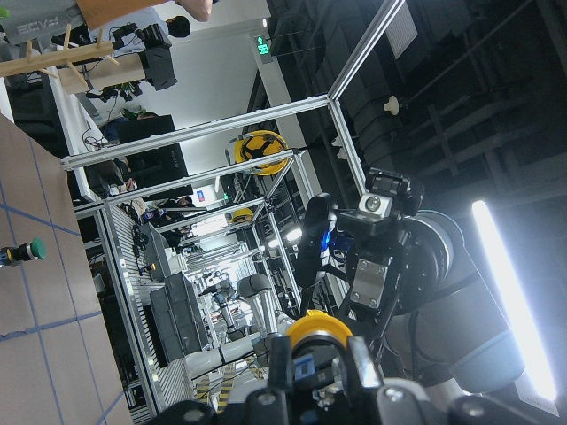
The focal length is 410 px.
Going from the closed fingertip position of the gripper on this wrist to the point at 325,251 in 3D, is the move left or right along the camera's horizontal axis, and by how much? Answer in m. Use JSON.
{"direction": "right", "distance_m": 0.023}

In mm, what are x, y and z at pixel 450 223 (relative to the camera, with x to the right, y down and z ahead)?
(180, 10, 449)

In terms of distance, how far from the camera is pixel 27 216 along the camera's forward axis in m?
0.873

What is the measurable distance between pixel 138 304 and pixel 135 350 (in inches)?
8.02

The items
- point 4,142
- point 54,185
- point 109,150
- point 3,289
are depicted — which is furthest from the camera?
point 109,150

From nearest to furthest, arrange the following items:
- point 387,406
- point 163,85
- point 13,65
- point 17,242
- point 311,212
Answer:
point 387,406 < point 311,212 < point 17,242 < point 13,65 < point 163,85

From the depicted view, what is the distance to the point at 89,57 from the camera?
1.087m

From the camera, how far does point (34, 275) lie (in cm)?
81.8

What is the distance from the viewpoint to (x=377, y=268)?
267 millimetres

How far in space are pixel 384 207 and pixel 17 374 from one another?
2.213 feet

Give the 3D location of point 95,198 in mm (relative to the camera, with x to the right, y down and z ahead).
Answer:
(-855, -69, 1843)

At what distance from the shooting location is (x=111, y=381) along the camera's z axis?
1096 millimetres

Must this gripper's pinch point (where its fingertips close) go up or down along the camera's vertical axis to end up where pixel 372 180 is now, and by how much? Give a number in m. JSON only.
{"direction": "up", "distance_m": 0.078}

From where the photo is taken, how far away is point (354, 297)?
27.3 centimetres

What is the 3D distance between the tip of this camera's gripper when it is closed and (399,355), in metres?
0.396

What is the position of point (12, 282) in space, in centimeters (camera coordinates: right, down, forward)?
(-48.3, 12.0, 72.4)

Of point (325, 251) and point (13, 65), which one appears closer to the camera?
point (325, 251)

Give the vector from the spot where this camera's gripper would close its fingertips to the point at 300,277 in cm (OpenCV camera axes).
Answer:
(0.1, 0.0, 21.5)

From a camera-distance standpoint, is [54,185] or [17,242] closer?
[17,242]

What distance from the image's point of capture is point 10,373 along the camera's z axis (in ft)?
2.042

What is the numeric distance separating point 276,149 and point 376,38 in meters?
1.145

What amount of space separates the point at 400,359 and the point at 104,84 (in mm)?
2037

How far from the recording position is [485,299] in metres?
0.418

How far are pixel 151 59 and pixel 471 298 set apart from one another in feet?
6.680

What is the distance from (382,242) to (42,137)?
6.648ft

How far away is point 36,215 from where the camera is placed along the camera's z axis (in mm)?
925

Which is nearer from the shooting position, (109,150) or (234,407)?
(234,407)
